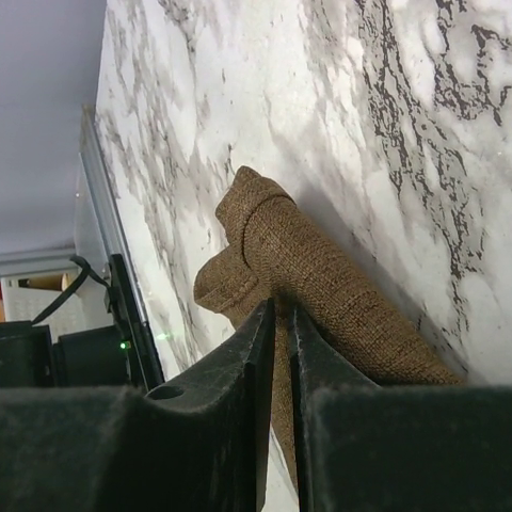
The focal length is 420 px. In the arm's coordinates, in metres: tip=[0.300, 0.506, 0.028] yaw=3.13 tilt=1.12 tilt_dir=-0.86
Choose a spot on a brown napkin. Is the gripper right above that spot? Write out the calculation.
Brown napkin: at (280, 256)
Where the gripper would land: (282, 313)
Gap right in the image ≈ 0.012 m
Gap up in the image ≈ 0.022 m
Image right, in the arm's axes = (cos(yaw), sin(yaw)) = (cos(3.13), sin(3.13)) = (-1.000, 0.012)
Image up, in the arm's axes = (-sin(yaw), cos(yaw)) = (-0.012, -1.000)
Move = gap right × image right + gap up × image up = 0.012 × (-1.000, 0.012) + 0.022 × (-0.012, -1.000) = (-0.012, -0.022) m
Goal = tip + move = (0.300, 0.506) + (-0.012, -0.022) = (0.288, 0.484) m
Distance to move = √((-0.012)² + (-0.022)²) = 0.025 m
Lined up (within 0.02 m)? 0.025 ≥ 0.02, so no
